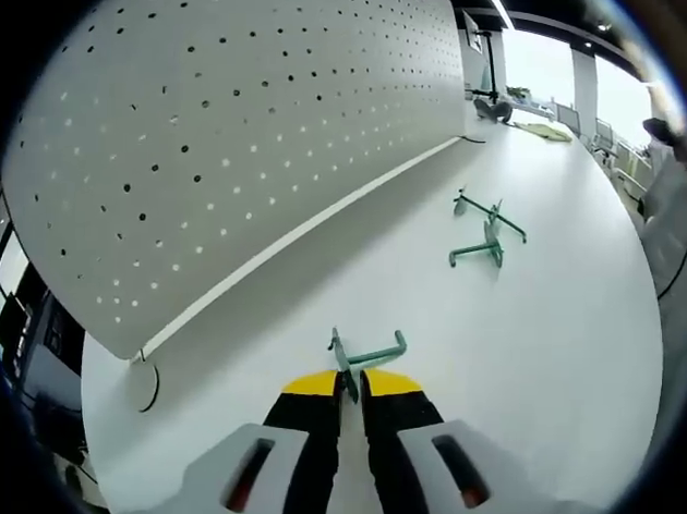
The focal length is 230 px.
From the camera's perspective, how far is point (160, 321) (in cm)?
15.4

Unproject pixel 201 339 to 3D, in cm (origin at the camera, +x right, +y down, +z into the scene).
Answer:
(-11.9, 6.8, 15.7)

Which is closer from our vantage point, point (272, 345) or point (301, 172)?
point (272, 345)

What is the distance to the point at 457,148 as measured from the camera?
37.7 cm

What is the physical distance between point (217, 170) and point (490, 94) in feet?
7.461

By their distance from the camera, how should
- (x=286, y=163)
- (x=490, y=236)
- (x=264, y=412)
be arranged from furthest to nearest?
(x=286, y=163)
(x=490, y=236)
(x=264, y=412)

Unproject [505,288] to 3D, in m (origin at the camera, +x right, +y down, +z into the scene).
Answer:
(0.122, 0.023, 0.141)

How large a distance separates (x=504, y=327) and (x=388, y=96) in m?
0.283

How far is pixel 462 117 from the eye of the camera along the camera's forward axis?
40.9 cm

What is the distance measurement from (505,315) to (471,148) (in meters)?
0.386

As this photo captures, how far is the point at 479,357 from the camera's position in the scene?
111 millimetres

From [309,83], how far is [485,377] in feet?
0.867

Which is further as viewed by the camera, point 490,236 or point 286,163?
point 286,163

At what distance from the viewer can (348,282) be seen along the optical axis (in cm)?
17.7

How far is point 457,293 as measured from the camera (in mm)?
149

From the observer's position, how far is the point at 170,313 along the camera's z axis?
160 mm

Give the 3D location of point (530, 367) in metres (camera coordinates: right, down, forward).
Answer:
(0.115, 0.067, 0.094)

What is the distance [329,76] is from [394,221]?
0.164 m

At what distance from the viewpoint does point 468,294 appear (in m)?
0.146

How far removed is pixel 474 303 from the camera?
0.140 m

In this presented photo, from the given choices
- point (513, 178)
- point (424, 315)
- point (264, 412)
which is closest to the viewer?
point (264, 412)

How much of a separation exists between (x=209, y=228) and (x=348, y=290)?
0.404ft

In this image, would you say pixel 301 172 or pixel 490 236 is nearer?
pixel 490 236
